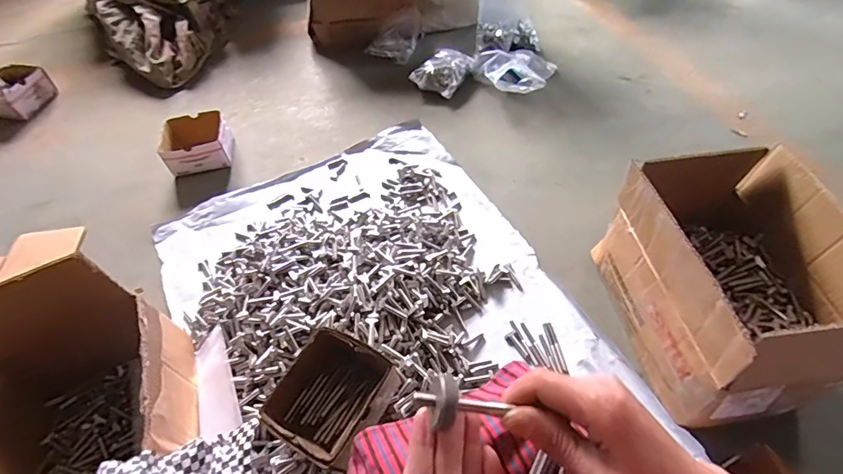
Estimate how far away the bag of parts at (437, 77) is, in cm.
130.9
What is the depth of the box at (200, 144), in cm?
115.3
